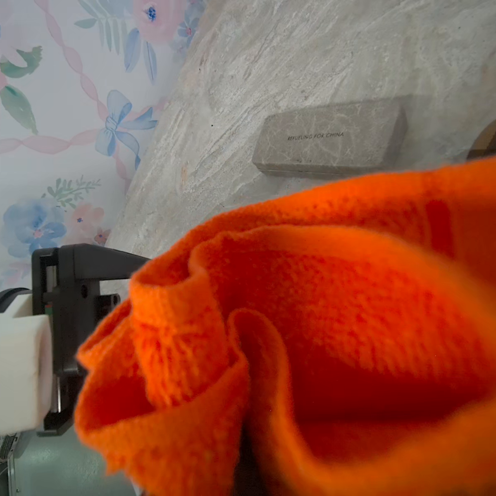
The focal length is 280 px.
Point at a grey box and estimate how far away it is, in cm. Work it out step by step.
Location: (334, 140)
Opposite edges: (254, 151), (405, 132)
Size in the image = √((405 − 254)² + (151 − 132)²) = 152 px
True size ≈ 16.5 cm
Distance from the camera = focal length × true size ÷ size in the image = 280 × 16.5 ÷ 152 = 30.4 cm
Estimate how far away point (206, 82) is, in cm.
56.3
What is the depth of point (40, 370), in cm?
9.2
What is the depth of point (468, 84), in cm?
25.3
